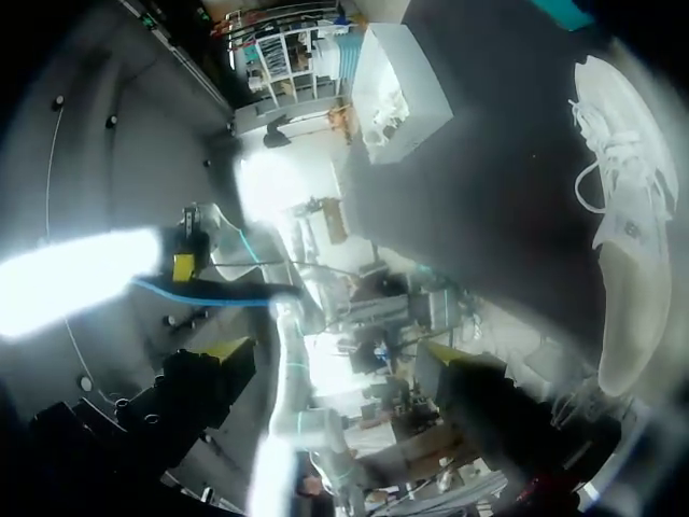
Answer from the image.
Compute the depth of the spot at (251, 133) in camera coordinates. Measure in centimeters. -> 419 cm
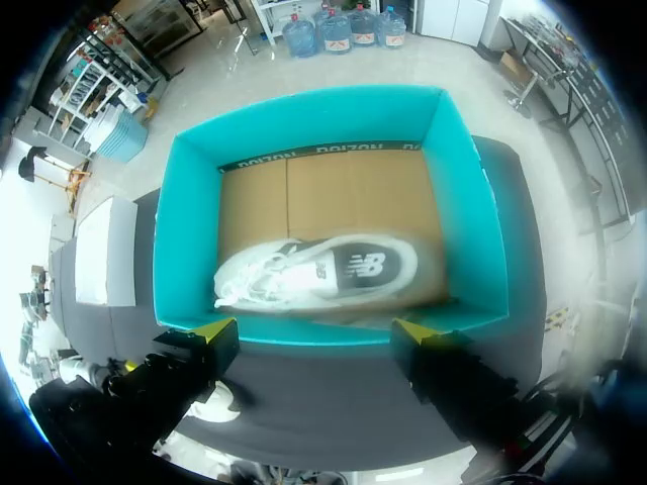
Compute the depth of the spot at (232, 404) in camera coordinates. Measure in centimeters. -> 30 cm
